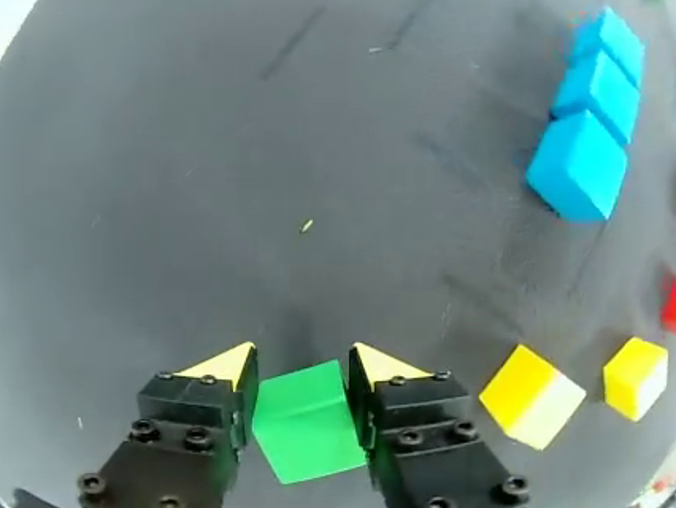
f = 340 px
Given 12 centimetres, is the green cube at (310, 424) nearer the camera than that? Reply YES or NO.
YES
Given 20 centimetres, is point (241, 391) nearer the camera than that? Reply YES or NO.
YES
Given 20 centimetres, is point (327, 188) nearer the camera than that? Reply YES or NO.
YES
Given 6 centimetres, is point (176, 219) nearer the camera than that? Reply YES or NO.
NO
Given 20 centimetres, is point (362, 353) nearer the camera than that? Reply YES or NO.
YES
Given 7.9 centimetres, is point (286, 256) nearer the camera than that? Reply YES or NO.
NO
